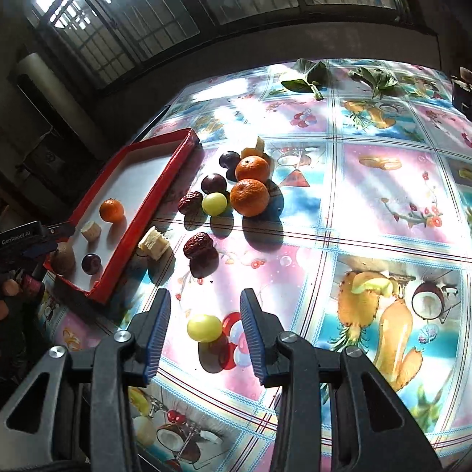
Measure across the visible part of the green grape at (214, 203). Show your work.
Actual size ~ 2.3 cm
Endpoints: (211, 193), (218, 214)
Apparent size = sqrt((218 - 211)**2 + (214 - 193)**2) = 22 px
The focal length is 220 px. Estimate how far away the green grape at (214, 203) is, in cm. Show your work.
Depth = focal length * actual size / apparent size = 220 * 2.3 / 22 = 23.0 cm
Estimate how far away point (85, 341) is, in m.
0.214
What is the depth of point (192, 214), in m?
0.257
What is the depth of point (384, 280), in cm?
12.3
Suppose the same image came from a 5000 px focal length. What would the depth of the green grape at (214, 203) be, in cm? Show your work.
Depth = focal length * actual size / apparent size = 5000 * 2.3 / 22 = 522.7 cm
